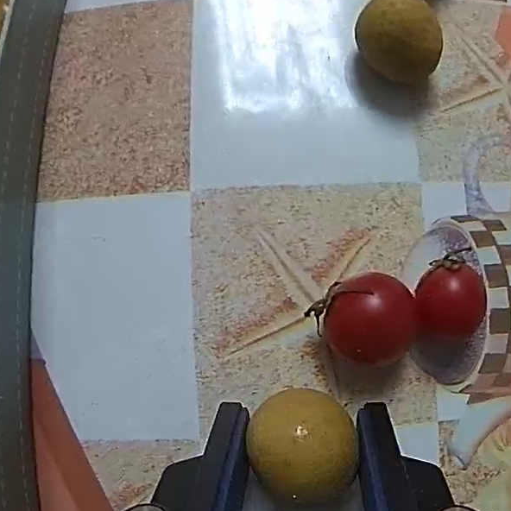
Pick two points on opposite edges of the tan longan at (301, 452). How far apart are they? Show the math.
True span ~ 2.7 cm
Edges: (301, 387), (301, 506)
Span in pixels = 506 - 387 = 119 px
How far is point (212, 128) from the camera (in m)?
0.14
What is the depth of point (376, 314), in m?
0.12
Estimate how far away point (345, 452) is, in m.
0.11
